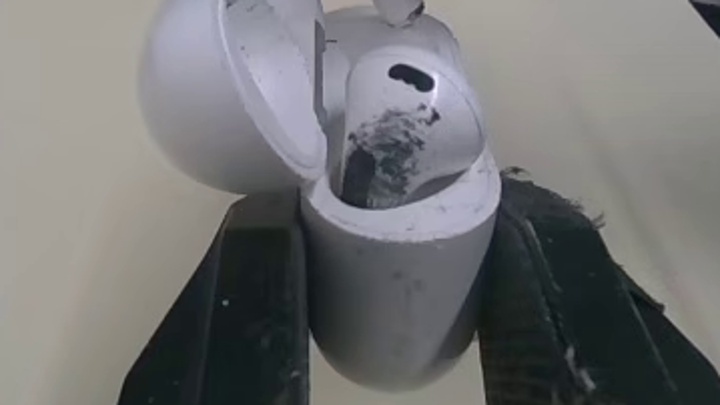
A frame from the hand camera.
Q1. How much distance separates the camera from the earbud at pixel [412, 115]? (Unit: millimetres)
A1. approx. 79 mm

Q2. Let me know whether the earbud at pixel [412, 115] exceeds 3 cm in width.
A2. no

